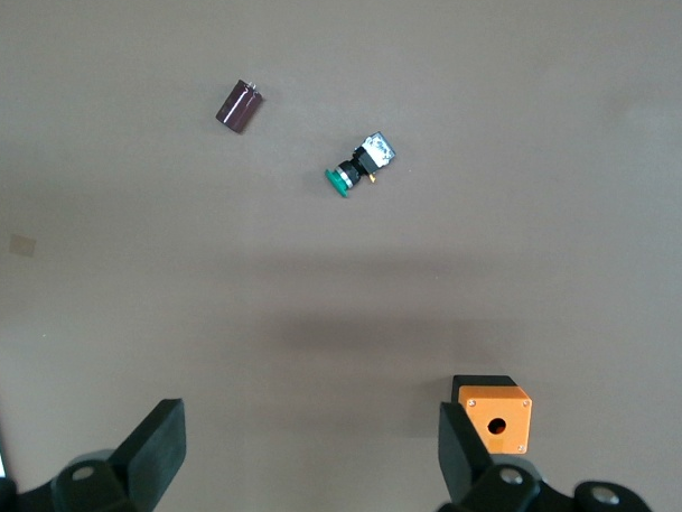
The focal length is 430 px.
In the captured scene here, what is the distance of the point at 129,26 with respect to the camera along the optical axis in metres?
0.487

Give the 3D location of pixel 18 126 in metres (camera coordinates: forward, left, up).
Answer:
(0.505, 0.378, 0.152)

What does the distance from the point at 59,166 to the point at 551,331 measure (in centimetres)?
64.0

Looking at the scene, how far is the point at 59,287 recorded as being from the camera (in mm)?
540

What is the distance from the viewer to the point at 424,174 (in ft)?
1.696

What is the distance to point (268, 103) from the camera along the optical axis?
50.2cm

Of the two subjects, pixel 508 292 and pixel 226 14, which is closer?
pixel 226 14

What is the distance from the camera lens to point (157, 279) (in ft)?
1.766

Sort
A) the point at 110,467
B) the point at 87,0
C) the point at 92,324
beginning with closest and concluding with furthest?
the point at 110,467, the point at 87,0, the point at 92,324

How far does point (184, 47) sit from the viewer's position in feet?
1.611

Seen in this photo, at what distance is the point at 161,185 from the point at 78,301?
7.26 inches

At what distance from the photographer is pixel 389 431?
1.891ft

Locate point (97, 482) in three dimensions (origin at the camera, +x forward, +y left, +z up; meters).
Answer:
(0.105, 0.059, -0.055)

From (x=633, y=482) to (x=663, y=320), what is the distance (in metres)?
0.232

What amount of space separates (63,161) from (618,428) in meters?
0.787

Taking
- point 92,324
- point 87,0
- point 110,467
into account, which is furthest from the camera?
point 92,324

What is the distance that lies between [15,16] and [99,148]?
0.540 ft

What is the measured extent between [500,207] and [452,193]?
0.200 ft

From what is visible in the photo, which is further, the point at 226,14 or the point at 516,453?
the point at 516,453

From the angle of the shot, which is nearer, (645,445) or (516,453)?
(516,453)

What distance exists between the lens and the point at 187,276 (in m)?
0.538

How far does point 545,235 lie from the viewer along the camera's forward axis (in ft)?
1.742

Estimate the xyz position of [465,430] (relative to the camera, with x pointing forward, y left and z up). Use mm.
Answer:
(127, -37, -52)
